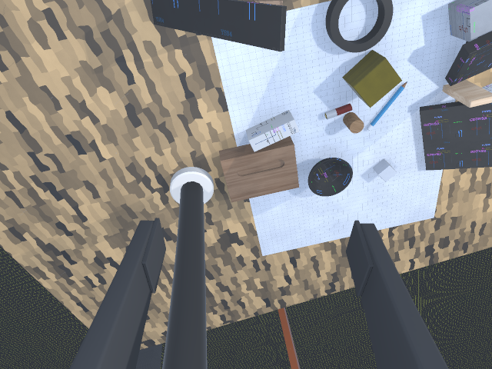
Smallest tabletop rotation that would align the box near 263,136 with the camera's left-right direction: 24 degrees
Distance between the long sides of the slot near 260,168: 2.0 cm
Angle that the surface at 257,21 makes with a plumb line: 41 degrees
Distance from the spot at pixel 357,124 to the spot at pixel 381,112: 6.7 cm
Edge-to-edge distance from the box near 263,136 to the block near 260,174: 0.6 cm
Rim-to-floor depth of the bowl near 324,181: 3.3 cm
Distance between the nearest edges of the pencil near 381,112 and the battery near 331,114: 5.7 cm
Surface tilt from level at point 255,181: 0 degrees
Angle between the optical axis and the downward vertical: 36 degrees
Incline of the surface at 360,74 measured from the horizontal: 89 degrees
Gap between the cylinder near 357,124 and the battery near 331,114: 0.7 cm
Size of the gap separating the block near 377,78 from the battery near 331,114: 1.9 cm
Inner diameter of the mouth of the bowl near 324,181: 8.7 cm
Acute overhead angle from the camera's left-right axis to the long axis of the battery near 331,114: 19 degrees
